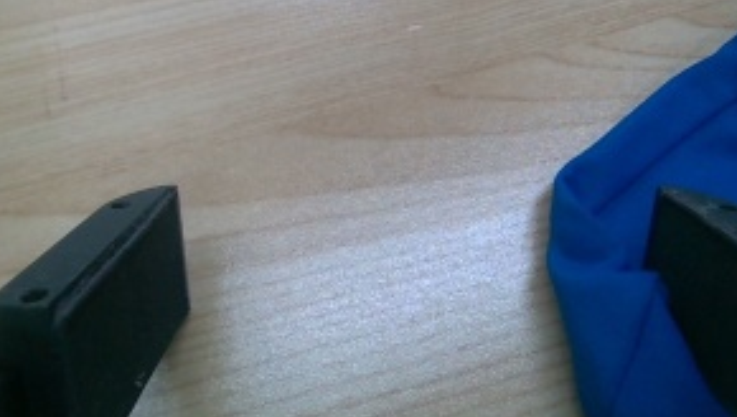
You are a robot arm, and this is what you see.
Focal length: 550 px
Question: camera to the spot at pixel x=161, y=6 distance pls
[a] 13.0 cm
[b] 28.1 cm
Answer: a

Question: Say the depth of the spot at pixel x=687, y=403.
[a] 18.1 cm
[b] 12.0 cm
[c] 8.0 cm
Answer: c

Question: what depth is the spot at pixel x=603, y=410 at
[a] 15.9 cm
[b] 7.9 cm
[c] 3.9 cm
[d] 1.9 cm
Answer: b

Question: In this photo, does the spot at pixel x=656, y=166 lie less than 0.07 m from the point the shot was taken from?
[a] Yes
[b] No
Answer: b

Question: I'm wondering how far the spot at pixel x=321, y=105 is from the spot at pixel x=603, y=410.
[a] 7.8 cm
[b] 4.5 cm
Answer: a

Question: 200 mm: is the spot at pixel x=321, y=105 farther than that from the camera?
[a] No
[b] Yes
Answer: a

